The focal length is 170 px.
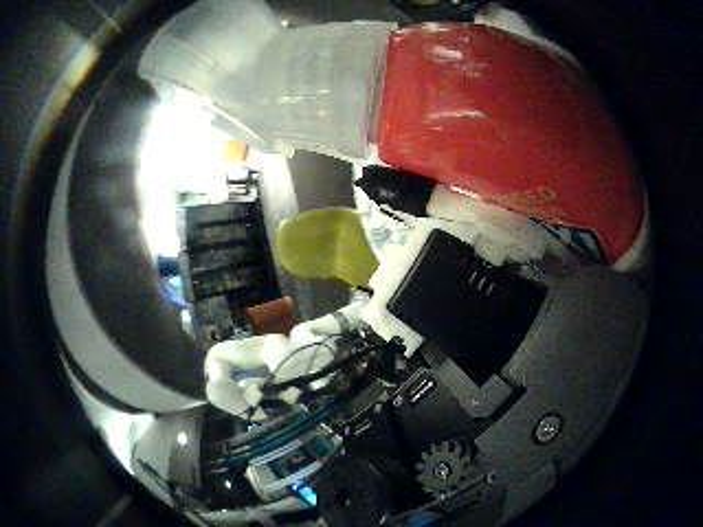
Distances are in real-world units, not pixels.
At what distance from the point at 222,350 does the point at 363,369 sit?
0.53 meters

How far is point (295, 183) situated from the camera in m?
2.48

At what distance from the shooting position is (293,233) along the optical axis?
0.98 m

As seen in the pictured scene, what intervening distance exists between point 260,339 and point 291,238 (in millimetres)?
671

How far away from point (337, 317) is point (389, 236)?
0.34 metres

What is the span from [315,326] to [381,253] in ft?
1.07

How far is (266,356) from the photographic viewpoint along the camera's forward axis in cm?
37.6

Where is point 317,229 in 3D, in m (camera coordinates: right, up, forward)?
(-0.201, 0.196, 1.044)

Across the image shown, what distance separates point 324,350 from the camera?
0.43m

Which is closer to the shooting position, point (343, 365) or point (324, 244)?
point (343, 365)

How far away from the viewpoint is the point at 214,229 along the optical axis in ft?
9.50

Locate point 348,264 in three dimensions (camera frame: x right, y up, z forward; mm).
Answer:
(-6, -30, 1176)

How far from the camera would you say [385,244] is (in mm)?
510

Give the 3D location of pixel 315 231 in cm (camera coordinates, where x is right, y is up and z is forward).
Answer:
(-21.4, 18.2, 104.3)

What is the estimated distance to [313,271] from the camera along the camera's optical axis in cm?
114.5

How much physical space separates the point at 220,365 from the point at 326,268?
36.38 inches

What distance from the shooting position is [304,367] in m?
0.39

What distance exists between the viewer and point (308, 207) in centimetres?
257.1

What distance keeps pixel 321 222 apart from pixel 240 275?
3.37m

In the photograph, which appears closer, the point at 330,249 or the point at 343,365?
the point at 343,365
